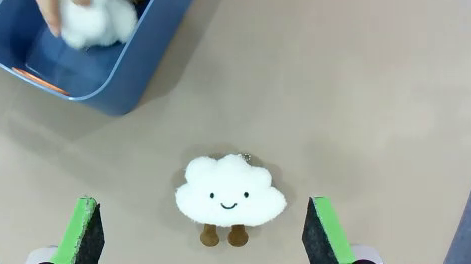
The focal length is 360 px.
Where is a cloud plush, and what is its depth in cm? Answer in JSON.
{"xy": [227, 192], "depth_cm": 33.2}
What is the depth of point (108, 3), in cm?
37.6
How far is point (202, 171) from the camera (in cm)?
35.0
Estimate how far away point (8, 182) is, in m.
0.435
